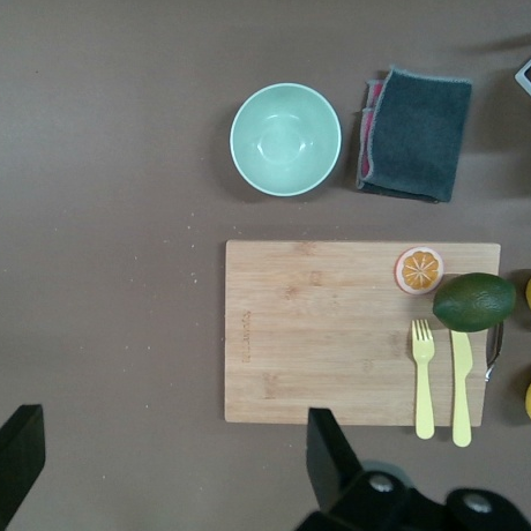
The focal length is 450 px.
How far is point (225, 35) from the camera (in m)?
0.52
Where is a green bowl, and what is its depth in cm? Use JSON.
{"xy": [284, 135], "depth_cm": 52.2}
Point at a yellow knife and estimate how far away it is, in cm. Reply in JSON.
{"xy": [462, 346], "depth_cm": 55.0}
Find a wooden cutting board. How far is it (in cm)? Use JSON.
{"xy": [318, 312], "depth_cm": 55.4}
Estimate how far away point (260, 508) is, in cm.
61.7
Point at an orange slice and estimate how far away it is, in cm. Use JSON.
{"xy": [418, 271], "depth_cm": 53.6}
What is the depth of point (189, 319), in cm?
57.8
